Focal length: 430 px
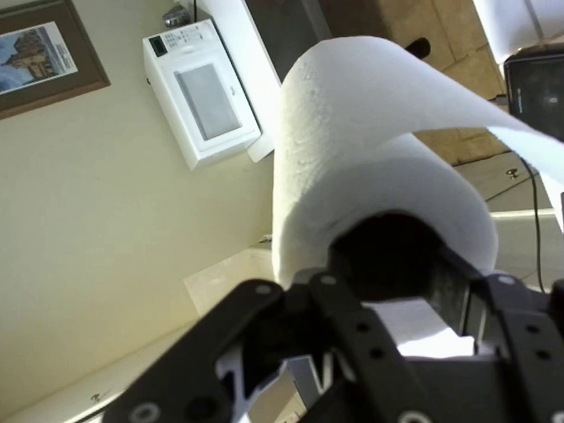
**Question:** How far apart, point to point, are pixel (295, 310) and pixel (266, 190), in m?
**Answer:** Just about 2.22 m.

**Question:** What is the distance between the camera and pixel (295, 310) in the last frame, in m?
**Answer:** 0.12 m or so.

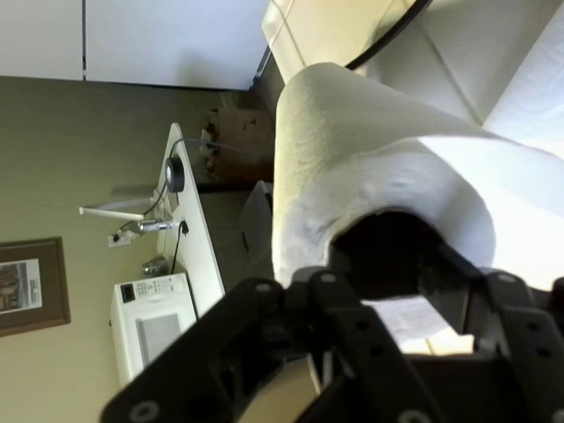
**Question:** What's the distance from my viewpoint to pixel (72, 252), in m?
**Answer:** 2.26 m, roughly.

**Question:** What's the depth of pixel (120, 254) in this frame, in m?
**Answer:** Approximately 2.34 m.

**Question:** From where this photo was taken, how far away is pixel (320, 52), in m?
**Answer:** About 0.50 m.

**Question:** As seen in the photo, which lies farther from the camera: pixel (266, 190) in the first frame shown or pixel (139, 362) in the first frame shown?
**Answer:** I'd go with pixel (266, 190) in the first frame shown.

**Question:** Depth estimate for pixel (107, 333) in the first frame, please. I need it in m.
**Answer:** I'd say 2.11 m.

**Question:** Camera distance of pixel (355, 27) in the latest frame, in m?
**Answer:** The camera is 0.44 m from pixel (355, 27) in the latest frame.

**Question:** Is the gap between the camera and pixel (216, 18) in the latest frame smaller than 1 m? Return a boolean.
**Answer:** False

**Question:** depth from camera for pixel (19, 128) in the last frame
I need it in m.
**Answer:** 2.48 m or so.

